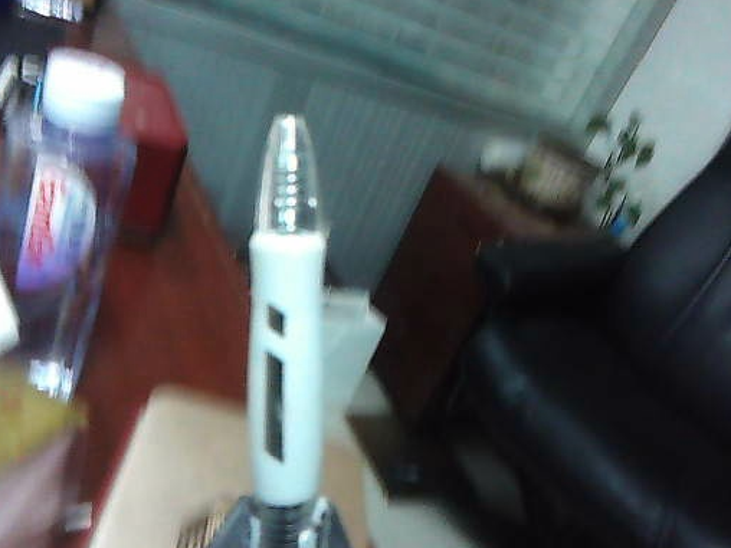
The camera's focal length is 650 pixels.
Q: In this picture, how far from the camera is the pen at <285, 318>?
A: 0.087 meters
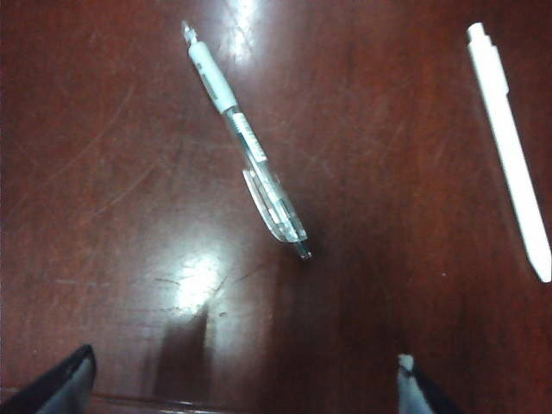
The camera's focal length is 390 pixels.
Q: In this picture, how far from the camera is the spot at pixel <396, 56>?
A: 0.218 meters
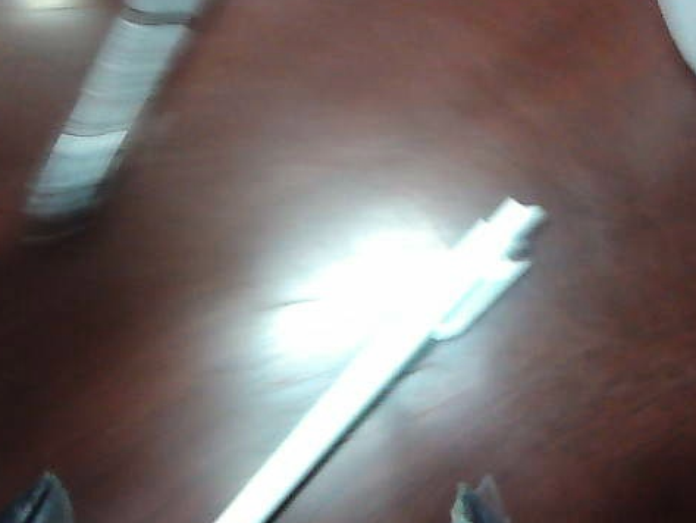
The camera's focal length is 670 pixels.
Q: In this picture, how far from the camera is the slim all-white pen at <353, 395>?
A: 0.197 meters
